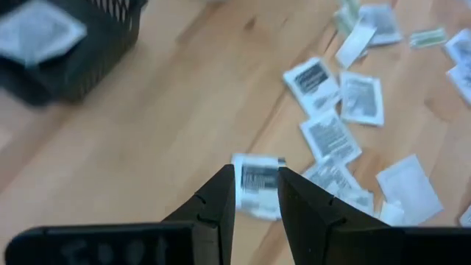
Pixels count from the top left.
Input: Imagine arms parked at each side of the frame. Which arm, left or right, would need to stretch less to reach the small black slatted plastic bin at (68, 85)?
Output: Left.
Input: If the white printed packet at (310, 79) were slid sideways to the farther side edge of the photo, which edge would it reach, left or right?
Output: Left.
